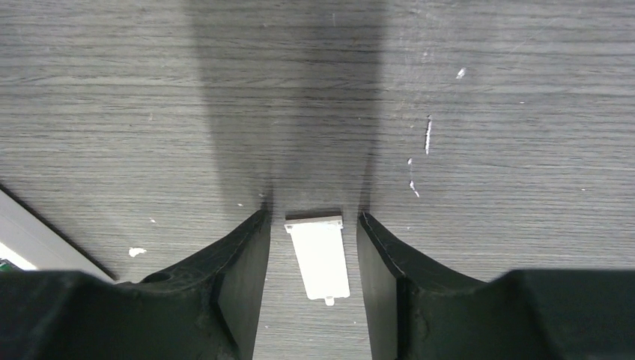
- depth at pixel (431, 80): 11.2 cm
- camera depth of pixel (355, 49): 10.7 cm
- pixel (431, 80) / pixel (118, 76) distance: 11.0 cm
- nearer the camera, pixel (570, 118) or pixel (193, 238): pixel (570, 118)
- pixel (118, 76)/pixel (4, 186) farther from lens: pixel (4, 186)
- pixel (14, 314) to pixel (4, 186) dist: 15.8 cm
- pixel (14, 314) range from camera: 3.2 cm
